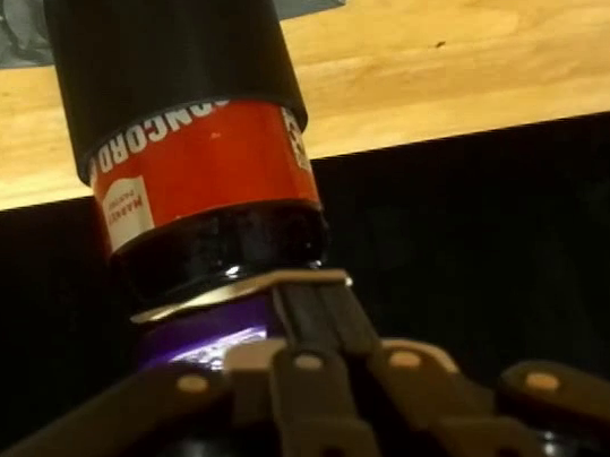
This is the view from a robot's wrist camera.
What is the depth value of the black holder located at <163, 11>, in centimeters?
24.7 cm.
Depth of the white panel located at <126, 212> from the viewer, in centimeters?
24.4 cm.
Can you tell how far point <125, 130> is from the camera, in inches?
9.7 in.
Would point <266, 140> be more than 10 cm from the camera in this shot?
Yes.
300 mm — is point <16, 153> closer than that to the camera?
No.
